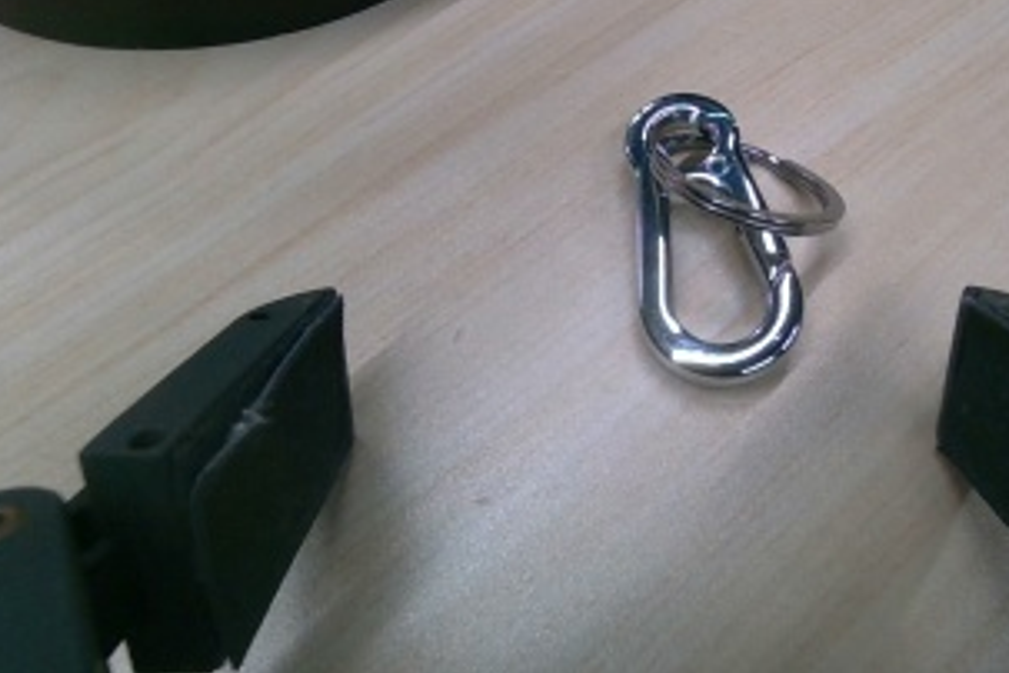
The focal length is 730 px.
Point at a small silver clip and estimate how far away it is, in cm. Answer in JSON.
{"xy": [687, 124], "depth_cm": 12.3}
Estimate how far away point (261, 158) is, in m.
0.123
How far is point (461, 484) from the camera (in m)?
0.099
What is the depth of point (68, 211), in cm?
11.8
